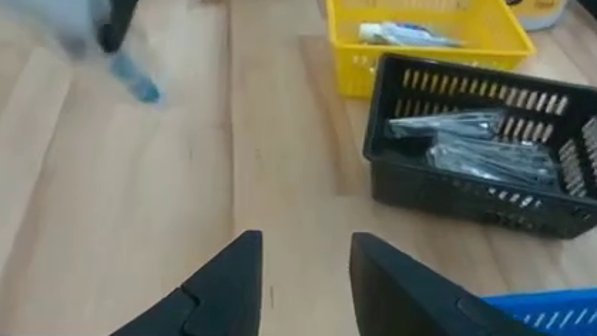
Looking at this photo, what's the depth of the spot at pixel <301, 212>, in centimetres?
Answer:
Estimated at 30.8 cm.
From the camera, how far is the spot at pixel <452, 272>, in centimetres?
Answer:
Estimated at 28.6 cm.
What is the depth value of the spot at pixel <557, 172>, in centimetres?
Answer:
Around 33.7 cm.
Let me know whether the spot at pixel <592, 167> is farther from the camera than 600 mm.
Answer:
No.
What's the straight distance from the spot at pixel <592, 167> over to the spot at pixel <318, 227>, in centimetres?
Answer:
Looks like 18.0 cm.
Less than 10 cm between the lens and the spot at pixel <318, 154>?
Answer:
No.
